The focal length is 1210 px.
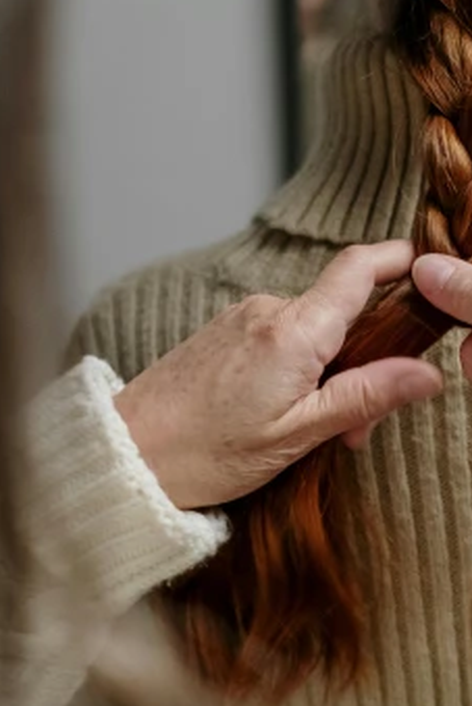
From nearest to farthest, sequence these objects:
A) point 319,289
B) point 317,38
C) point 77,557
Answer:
point 77,557
point 319,289
point 317,38

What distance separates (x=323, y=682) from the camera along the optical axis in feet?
2.30

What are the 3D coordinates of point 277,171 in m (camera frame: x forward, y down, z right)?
(1.42, -0.21, 0.05)

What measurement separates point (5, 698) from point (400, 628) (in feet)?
1.24

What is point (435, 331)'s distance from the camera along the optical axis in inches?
24.8

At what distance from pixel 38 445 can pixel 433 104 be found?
0.87ft

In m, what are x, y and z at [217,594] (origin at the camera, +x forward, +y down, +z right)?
(0.71, 0.14, -0.01)

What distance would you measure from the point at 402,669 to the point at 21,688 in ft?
1.22

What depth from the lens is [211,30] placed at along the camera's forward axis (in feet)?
4.50

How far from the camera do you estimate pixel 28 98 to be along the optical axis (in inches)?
12.2

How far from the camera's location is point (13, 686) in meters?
0.35

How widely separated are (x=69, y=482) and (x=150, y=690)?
0.54 ft

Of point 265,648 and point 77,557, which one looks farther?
point 265,648

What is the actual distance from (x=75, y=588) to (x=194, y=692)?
11cm

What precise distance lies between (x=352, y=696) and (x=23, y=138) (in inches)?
19.4

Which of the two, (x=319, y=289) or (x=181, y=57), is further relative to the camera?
(x=181, y=57)

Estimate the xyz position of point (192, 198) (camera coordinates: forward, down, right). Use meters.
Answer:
(1.43, -0.18, -0.05)

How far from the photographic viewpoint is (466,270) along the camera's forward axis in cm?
59

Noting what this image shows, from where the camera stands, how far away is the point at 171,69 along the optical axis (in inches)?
54.4

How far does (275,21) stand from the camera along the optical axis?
137cm

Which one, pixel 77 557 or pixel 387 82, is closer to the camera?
pixel 77 557

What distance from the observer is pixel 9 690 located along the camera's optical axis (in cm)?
35

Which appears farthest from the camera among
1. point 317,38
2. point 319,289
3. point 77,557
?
point 317,38
